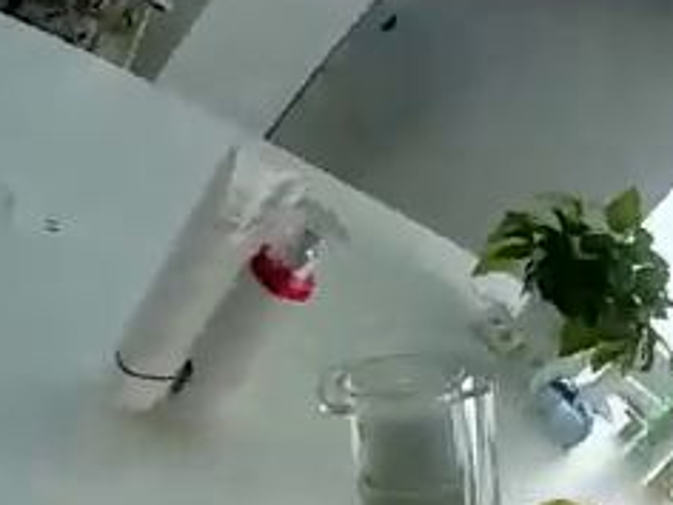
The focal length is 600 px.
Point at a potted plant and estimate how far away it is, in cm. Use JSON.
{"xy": [583, 255], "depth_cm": 101.1}
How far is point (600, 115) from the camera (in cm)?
259.4
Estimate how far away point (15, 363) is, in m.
0.295
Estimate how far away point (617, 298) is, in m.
1.007
